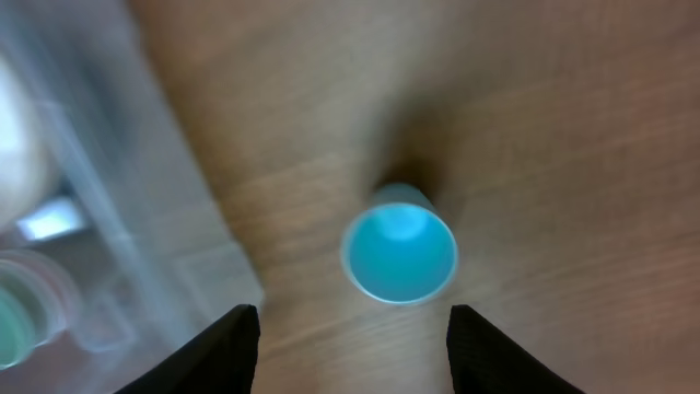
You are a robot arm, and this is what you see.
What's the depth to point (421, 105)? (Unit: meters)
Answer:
0.291 m
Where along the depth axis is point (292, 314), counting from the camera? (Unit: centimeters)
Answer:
37.0 cm
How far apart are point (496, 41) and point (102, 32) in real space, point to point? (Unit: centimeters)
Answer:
32.5 cm
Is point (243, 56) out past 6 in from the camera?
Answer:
yes
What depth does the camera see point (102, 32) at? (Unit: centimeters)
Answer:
30.0 cm
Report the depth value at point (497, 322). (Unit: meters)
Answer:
0.343 m
